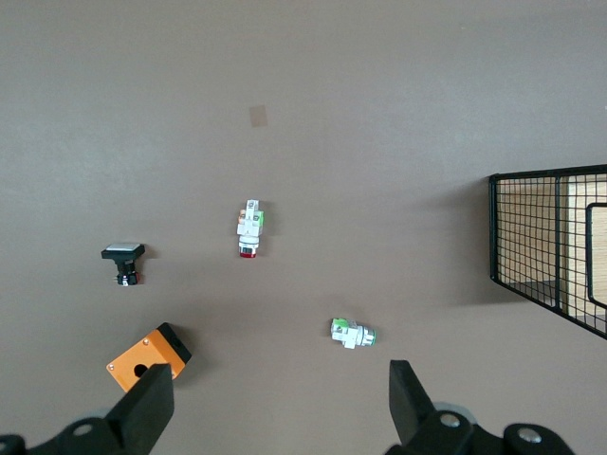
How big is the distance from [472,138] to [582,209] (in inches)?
7.89

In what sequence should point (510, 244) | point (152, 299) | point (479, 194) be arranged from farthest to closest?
point (152, 299) → point (479, 194) → point (510, 244)

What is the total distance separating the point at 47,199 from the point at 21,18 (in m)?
0.259

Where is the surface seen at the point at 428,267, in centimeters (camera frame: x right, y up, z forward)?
(18.2, -5.4, 54.9)

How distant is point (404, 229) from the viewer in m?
0.544

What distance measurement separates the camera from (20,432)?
605 millimetres

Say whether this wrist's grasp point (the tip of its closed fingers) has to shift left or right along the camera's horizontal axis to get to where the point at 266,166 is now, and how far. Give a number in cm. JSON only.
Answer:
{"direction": "left", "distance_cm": 4.8}

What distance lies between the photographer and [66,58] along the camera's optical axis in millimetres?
531

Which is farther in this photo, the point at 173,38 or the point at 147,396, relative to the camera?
the point at 173,38

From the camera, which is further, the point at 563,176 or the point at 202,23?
the point at 202,23

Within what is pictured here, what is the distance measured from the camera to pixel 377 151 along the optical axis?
532mm

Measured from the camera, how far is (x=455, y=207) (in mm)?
537

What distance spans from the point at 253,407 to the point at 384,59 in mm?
564

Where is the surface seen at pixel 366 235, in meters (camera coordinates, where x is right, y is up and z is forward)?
(0.089, -0.006, 0.547)

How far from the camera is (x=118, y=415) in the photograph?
0.115 metres

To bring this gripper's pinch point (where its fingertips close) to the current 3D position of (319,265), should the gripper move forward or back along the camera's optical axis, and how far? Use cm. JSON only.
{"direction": "forward", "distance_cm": 39.1}

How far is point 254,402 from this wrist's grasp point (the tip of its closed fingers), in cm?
47.6

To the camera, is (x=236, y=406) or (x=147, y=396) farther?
(x=236, y=406)

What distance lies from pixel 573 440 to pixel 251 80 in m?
0.739

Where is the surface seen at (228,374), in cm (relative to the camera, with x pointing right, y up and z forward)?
(-12.4, -22.7, 58.1)

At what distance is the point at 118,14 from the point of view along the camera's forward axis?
1.709ft

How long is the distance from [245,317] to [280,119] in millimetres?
302

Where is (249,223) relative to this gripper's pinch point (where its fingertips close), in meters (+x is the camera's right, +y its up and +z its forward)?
(-0.069, 0.074, 0.352)

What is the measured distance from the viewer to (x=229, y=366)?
0.579m

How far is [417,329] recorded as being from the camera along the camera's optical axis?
56.1cm

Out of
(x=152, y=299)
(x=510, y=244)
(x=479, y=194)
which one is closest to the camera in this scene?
(x=510, y=244)

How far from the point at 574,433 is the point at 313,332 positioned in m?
0.439
